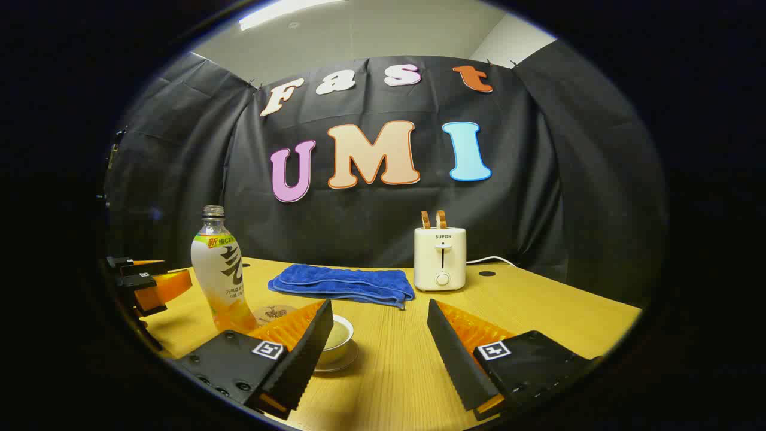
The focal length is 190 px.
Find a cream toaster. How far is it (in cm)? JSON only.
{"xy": [440, 257], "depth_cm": 41.7}
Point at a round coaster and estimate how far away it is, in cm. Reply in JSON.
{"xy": [273, 313], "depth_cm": 26.9}
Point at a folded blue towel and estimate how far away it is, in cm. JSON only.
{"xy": [344, 281], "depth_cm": 41.8}
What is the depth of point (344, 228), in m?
0.836
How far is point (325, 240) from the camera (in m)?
0.853
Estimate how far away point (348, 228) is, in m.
0.832
